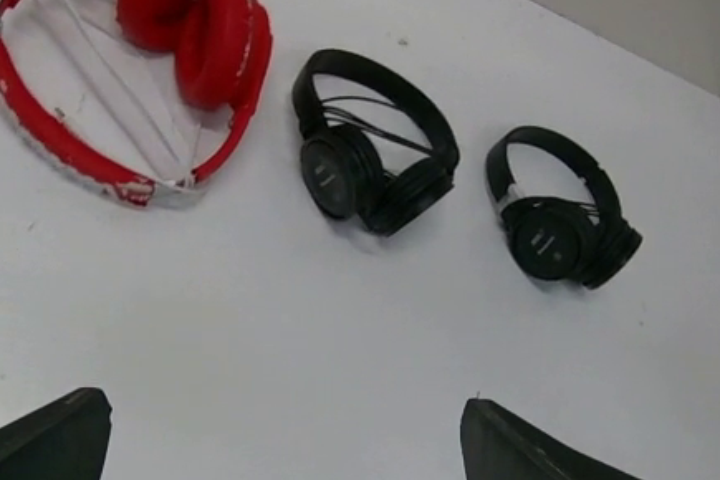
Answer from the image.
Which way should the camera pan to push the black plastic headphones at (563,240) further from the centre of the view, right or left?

left

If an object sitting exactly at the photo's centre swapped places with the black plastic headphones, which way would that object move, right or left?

right

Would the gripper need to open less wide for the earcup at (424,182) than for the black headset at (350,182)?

yes

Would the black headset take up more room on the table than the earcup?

yes

